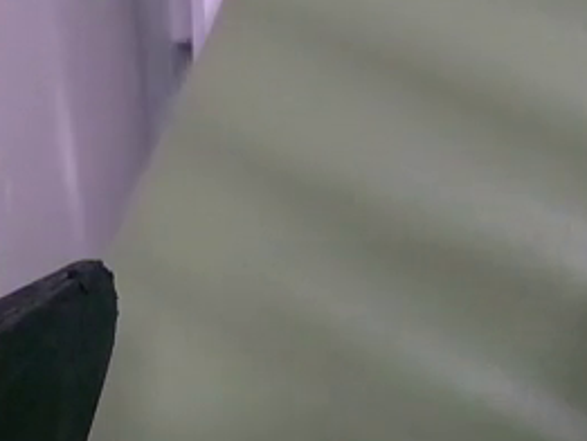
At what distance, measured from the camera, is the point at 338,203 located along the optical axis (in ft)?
0.52

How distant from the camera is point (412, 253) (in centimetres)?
15.4

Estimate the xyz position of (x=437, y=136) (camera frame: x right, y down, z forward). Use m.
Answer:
(0.026, -0.015, 0.156)

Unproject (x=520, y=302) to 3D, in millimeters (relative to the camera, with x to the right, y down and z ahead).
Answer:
(39, 14, 148)

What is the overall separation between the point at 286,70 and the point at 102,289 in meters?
0.05

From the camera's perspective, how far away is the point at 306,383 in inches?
6.15

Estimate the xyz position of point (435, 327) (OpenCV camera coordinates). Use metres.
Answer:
(0.025, 0.018, 0.151)

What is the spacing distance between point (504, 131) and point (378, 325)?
1.60 inches

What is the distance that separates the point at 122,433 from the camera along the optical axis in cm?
16.5

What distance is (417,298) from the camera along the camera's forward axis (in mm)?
153

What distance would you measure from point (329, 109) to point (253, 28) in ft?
0.08

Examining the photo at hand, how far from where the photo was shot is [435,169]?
0.15 meters

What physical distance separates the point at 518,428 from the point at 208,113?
0.265 feet

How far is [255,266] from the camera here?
0.16 metres

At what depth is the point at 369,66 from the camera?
161 millimetres

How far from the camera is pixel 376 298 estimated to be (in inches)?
6.09

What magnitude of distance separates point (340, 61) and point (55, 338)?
70mm
